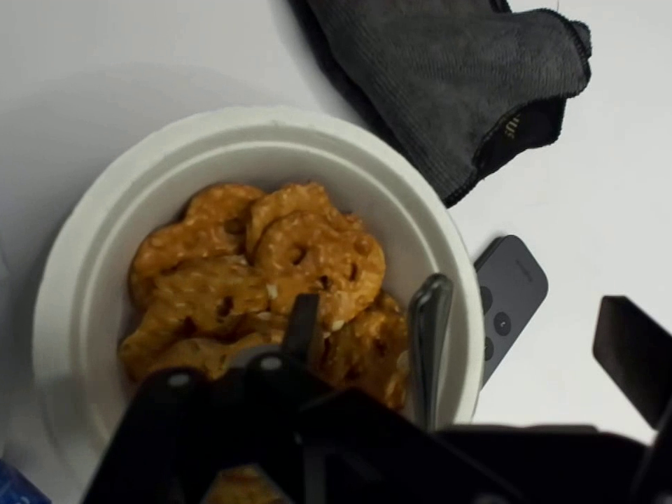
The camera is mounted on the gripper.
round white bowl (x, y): x=61, y=293
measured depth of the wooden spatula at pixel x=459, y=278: no wooden spatula in this image
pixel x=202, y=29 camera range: 23.7cm
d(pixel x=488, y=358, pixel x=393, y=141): 12.5cm
